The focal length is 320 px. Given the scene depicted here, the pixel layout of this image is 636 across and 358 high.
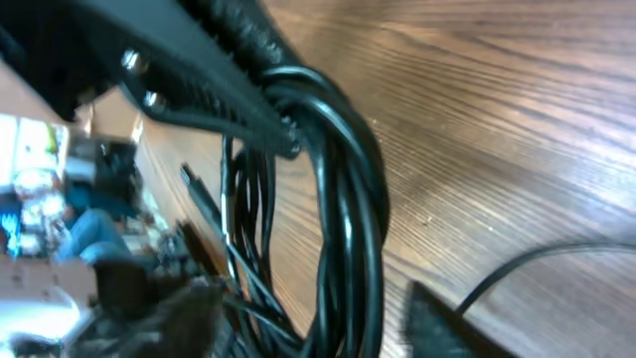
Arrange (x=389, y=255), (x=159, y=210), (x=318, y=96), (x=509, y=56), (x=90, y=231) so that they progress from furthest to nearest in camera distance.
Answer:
(x=90, y=231)
(x=159, y=210)
(x=389, y=255)
(x=509, y=56)
(x=318, y=96)

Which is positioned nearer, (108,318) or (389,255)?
(389,255)

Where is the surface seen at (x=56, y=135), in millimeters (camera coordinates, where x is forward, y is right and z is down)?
(3104, -2518, -403)

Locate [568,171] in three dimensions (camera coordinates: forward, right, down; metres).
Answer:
(0.185, 0.147, -0.003)

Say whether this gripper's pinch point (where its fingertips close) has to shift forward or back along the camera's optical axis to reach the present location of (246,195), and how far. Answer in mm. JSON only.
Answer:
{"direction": "forward", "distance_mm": 64}

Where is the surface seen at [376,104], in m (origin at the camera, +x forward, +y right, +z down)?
(0.291, 0.055, -0.065)

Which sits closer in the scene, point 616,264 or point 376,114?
point 616,264

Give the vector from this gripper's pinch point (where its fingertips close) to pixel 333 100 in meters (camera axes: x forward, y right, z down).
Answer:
(0.000, 0.006, -0.057)

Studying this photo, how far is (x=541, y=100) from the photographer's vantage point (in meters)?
0.198

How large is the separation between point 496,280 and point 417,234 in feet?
0.201

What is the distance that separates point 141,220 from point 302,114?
3.635m

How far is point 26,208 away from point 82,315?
3.506 meters

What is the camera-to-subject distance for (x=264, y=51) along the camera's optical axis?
10.3 cm

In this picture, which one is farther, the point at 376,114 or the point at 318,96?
the point at 376,114

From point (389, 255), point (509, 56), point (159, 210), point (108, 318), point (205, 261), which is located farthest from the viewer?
point (159, 210)

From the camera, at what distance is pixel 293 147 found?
0.355ft

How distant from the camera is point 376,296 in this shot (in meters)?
0.086

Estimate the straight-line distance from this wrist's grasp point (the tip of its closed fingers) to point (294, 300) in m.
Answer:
0.268

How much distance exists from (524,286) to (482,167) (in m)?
0.079

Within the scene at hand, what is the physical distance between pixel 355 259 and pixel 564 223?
0.165 meters

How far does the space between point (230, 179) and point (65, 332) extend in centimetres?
31.2

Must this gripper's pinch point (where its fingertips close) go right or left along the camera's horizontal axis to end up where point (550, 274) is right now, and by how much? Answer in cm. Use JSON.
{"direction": "right", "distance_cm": 13.8}

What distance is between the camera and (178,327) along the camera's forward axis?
0.215 feet

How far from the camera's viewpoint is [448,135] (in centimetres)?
24.0

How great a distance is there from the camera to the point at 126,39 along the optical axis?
0.313 feet

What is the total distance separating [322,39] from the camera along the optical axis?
1.153 feet

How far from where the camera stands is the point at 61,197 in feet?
10.171
